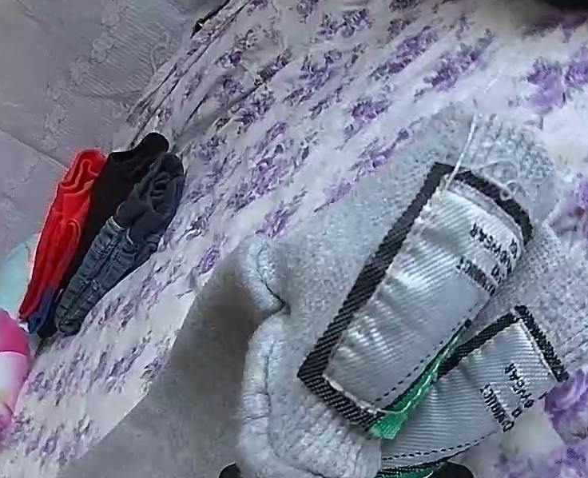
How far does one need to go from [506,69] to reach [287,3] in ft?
1.482

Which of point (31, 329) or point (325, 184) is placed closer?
point (325, 184)

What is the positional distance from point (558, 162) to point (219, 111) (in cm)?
53.4

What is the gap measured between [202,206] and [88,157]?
24.2 centimetres

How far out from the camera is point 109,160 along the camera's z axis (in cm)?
57.1

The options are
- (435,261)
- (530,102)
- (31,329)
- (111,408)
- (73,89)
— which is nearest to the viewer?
(435,261)

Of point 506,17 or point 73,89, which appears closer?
point 506,17

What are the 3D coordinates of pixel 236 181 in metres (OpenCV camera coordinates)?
(-0.054, -0.054, 0.461)

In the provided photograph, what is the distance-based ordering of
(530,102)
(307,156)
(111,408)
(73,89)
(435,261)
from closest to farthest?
(435,261)
(530,102)
(111,408)
(307,156)
(73,89)

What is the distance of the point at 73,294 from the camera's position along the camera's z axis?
596 mm

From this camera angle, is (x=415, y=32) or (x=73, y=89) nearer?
(x=415, y=32)

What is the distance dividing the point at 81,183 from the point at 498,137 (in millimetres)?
598

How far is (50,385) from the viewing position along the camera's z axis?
554mm

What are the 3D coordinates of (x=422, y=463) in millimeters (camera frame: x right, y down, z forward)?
(23, 41, 81)

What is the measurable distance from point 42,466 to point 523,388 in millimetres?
478

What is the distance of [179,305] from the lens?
354mm

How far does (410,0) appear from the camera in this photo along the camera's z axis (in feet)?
1.566

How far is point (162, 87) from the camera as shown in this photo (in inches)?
28.51

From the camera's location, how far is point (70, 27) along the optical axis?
699 millimetres

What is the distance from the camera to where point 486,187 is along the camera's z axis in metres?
0.081

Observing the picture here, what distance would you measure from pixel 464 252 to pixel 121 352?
14.53 inches

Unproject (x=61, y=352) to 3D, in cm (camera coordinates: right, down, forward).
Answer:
(-32.0, 14.4, 60.4)

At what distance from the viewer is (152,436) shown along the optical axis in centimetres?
20.9
